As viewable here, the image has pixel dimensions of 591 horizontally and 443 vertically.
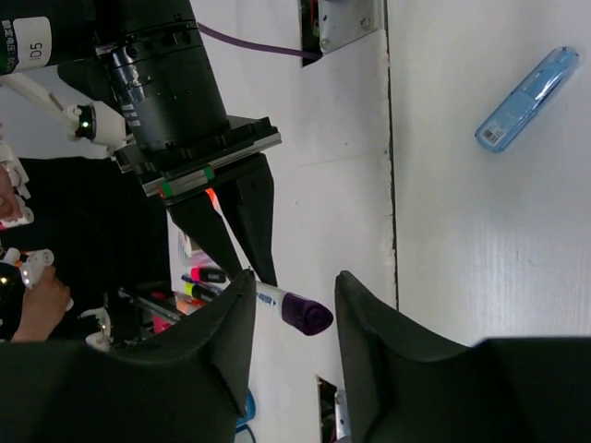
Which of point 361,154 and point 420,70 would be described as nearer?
point 420,70

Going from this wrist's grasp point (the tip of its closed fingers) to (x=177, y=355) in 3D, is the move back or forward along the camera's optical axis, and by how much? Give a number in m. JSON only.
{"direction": "back", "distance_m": 0.082}

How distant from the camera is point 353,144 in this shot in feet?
1.350

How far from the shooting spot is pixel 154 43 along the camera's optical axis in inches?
7.14

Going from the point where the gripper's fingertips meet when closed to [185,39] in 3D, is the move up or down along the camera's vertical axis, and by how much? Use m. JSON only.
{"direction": "up", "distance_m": 0.119}

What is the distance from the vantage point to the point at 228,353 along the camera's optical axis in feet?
0.288

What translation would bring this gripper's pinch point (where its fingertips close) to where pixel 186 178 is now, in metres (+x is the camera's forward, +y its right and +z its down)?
(0.039, -0.057, -0.046)

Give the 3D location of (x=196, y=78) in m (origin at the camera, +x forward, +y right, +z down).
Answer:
(0.196, -0.057, -0.080)

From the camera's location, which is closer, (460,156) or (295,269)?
(460,156)

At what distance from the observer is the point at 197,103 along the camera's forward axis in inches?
7.79

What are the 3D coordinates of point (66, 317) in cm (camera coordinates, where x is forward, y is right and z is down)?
(91.6, -60.0, 23.5)

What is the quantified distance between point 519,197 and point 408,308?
153 mm

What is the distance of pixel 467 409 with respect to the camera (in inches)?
1.66

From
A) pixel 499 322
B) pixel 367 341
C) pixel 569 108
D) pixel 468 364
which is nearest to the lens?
pixel 468 364

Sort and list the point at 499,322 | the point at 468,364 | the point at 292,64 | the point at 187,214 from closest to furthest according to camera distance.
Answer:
the point at 468,364, the point at 187,214, the point at 499,322, the point at 292,64

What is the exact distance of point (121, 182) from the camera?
99.4 centimetres

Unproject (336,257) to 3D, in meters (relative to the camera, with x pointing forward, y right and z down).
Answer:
(0.443, 0.042, 0.038)

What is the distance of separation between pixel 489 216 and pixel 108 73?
0.299m

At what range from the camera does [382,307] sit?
10.2cm

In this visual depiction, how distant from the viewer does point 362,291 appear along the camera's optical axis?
0.119 m

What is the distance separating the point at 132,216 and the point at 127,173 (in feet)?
0.412

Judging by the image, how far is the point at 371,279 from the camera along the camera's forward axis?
1.331ft

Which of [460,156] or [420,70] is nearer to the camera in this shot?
[460,156]

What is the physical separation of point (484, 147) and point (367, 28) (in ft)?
0.608

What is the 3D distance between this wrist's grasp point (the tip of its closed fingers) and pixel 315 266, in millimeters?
327

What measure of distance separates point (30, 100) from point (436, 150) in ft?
3.097

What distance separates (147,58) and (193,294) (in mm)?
604
